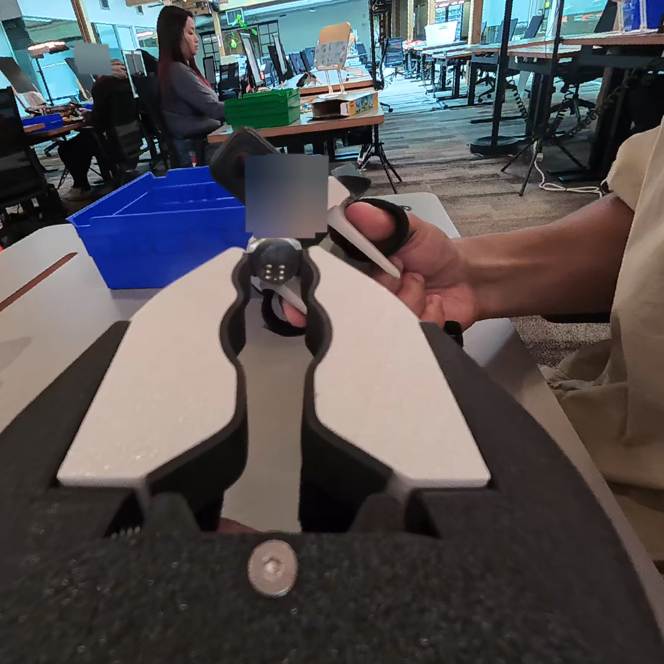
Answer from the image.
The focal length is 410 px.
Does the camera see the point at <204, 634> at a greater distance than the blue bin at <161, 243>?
no

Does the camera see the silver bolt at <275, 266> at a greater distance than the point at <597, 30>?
no

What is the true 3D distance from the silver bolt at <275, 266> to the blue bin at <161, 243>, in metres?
~0.369 m

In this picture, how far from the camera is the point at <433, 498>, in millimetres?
~66 mm

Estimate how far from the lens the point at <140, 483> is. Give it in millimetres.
~62 mm

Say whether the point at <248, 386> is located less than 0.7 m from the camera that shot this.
yes

